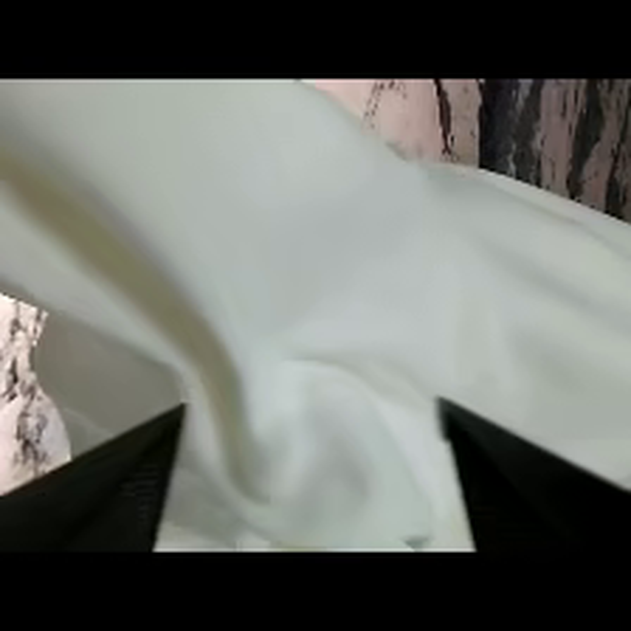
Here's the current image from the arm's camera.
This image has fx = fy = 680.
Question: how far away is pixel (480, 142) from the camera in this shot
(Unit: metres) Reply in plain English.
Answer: Its depth is about 0.379 m.

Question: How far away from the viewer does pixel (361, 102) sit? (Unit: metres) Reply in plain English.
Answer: About 0.336 m from the camera.

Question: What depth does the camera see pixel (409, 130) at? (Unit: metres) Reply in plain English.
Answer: 0.353 m or so.

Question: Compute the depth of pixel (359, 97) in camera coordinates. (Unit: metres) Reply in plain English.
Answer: Pixel (359, 97) sits about 0.335 m away.

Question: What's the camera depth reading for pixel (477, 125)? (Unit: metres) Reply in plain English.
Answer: Pixel (477, 125) sits about 0.375 m away.

